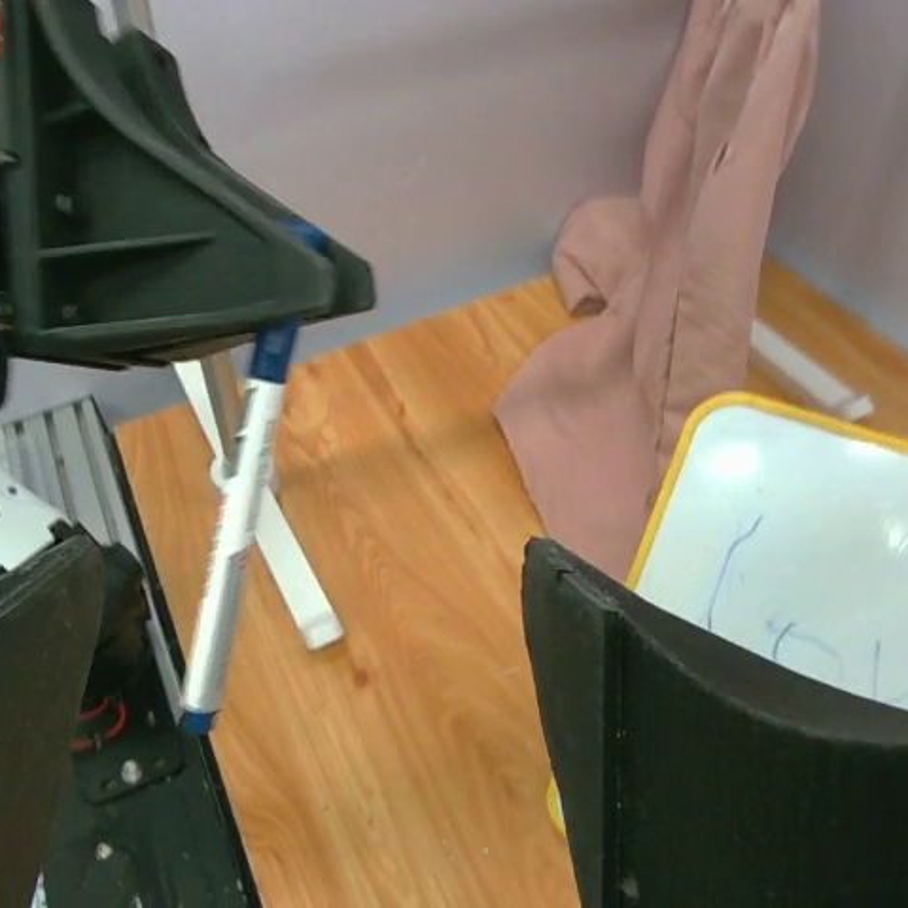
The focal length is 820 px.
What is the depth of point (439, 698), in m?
0.57
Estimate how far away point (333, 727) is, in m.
0.57
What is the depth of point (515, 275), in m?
0.91
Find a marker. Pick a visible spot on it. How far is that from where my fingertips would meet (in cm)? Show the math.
Where the fingertips would meet: pixel (311, 557), depth ≈ 14.9 cm
Marker: pixel (277, 341), depth ≈ 20.7 cm
Ahead = object depth - fingertip depth = 20.7 - 14.9 = 5.8 cm
Right of the fingertips ≈ -1.1 cm
Down from the fingertips ≈ -4.7 cm
Total distance = √(ahead² + right² + down²) = √(5.8² + (-1.1)² + (-4.7)²) = 7.5 cm
